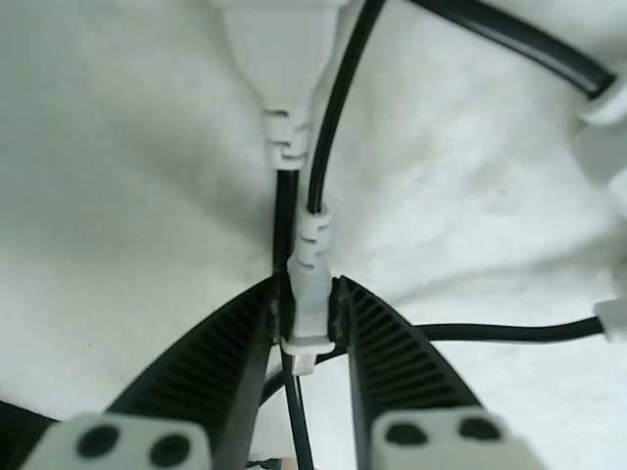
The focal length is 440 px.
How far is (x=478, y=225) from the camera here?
0.117 meters

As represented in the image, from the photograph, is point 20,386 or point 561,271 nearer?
point 561,271

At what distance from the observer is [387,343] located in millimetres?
101

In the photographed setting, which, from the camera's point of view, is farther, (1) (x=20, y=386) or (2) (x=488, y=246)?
(1) (x=20, y=386)

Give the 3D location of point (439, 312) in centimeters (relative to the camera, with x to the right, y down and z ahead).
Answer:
(4.2, 2.7, 14.2)

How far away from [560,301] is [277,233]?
0.287ft

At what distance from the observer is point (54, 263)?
0.138 meters

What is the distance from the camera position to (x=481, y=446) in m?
0.071

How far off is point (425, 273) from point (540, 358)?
2.36 inches

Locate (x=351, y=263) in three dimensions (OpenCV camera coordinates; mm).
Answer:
(13, 10, 130)

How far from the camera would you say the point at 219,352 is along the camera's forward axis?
98mm

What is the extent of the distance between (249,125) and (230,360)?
0.053 metres

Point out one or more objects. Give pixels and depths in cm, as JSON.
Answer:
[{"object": "white plug", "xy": [311, 317], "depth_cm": 12.2}]

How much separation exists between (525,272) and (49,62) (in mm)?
131

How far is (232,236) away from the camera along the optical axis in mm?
126

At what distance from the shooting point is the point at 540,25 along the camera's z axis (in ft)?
0.278

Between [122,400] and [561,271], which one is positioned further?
[561,271]

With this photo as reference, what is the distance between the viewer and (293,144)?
9.6 centimetres
